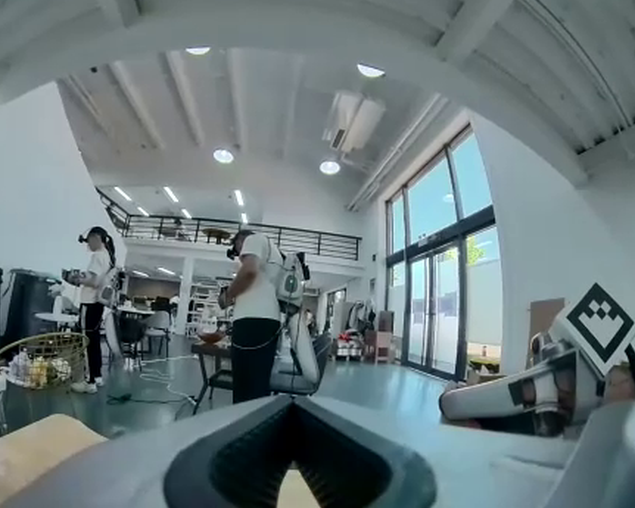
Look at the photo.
Is the spot at pixel (410, 221) further back in the scene than the spot at pixel (289, 159)? Return a boolean.
false

Which has the larger depth value, the spot at pixel (397, 146) or the spot at pixel (112, 150)?
the spot at pixel (112, 150)

Depth to the spot at pixel (460, 168), please.
12.6 ft

Give me the range from the camera to the spot at pixel (429, 290).
13.9 ft

how far apart the spot at pixel (397, 146) and the spot at pixel (429, 290)
10.2 ft

Next, the distance between the spot at pixel (410, 221) and the spot at pixel (257, 130).
15.5 ft

